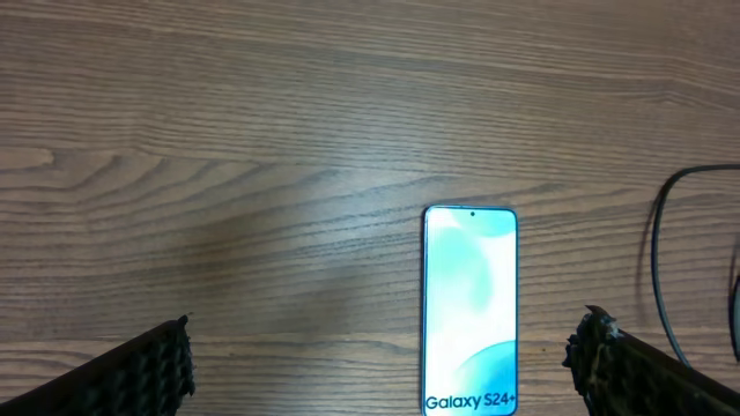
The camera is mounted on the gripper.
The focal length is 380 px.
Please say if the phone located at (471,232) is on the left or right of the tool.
right
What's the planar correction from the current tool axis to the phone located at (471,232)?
3.0 inches to the right and 2.7 inches down
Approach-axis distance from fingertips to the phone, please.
7.0 inches
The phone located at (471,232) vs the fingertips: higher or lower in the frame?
higher
